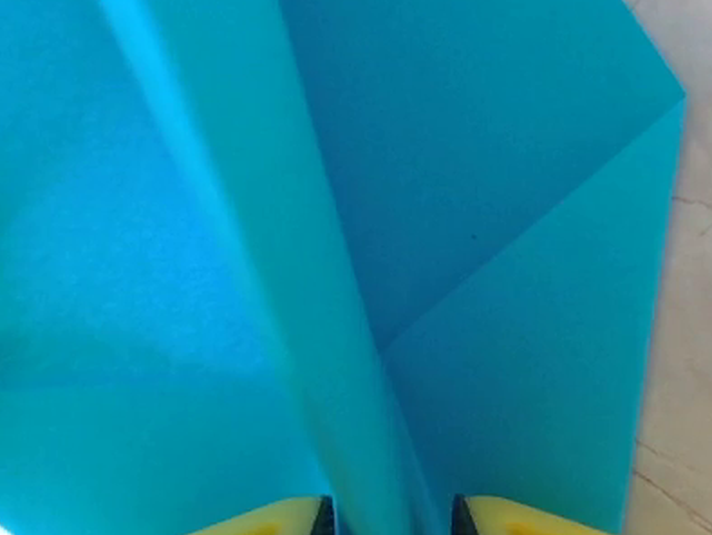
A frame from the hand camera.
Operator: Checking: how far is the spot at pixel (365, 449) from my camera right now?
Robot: 8.4 cm
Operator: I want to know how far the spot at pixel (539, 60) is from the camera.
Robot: 7.0 cm
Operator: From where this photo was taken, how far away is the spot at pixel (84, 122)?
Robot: 7.8 cm
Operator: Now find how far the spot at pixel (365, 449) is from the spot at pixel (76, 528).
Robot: 5.0 cm
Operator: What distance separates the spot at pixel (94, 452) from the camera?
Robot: 9.8 cm
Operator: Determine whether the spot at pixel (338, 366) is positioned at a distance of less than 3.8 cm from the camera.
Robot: No
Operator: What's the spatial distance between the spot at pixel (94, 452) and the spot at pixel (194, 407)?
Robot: 1.7 cm
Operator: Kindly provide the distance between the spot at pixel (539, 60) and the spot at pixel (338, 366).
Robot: 3.9 cm
